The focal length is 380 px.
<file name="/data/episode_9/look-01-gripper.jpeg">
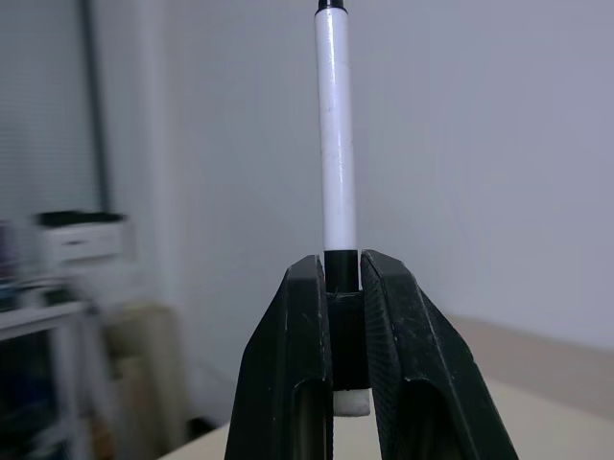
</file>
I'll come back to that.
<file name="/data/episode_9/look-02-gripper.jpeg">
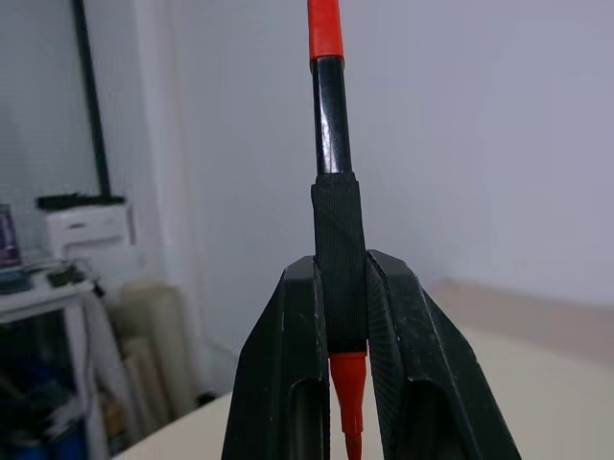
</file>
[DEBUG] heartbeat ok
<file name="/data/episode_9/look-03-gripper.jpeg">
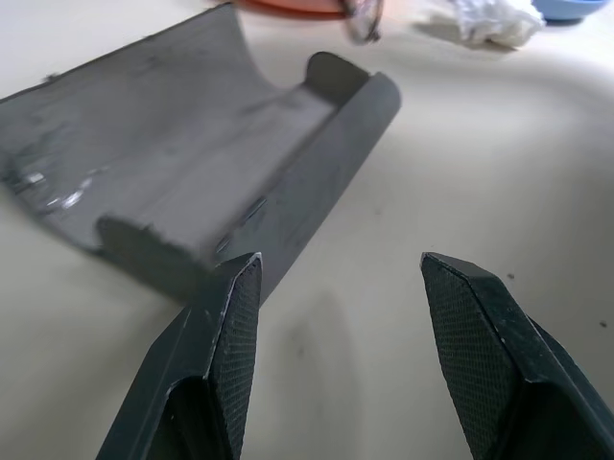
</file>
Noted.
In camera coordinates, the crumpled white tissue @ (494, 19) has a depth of 310 millimetres.
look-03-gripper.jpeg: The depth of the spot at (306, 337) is 126 millimetres.
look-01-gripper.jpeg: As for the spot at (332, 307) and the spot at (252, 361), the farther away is the spot at (332, 307).
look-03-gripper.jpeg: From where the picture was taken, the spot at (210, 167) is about 176 millimetres away.
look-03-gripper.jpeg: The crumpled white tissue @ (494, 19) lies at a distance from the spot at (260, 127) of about 243 millimetres.
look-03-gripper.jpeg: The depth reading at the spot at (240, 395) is 73 millimetres.
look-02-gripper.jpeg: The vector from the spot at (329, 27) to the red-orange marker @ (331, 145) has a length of 37 millimetres.
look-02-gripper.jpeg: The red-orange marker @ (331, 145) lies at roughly 101 millimetres from the camera.
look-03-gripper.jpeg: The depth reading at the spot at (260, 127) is 201 millimetres.
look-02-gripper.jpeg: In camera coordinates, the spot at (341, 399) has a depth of 89 millimetres.
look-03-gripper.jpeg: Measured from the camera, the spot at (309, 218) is 142 millimetres away.
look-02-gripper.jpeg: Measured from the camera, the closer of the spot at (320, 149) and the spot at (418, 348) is the spot at (418, 348).
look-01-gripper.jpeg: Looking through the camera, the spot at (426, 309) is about 71 millimetres away.
